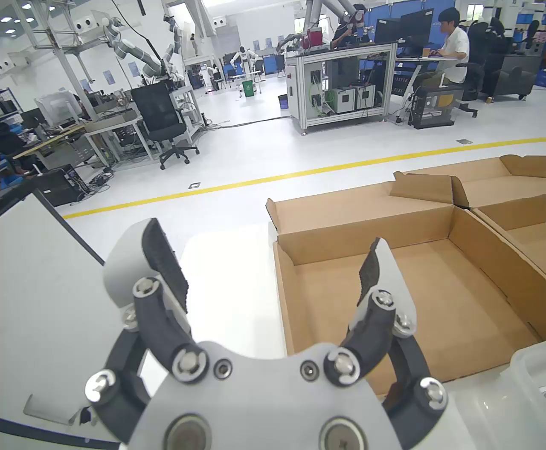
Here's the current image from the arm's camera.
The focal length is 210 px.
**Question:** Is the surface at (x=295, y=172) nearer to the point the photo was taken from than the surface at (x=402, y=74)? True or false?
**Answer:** true

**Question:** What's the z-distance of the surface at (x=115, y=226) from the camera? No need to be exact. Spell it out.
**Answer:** six feet

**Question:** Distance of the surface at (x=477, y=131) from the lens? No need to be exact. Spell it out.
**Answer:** seven feet

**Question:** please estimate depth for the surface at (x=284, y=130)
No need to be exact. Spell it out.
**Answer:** ten feet

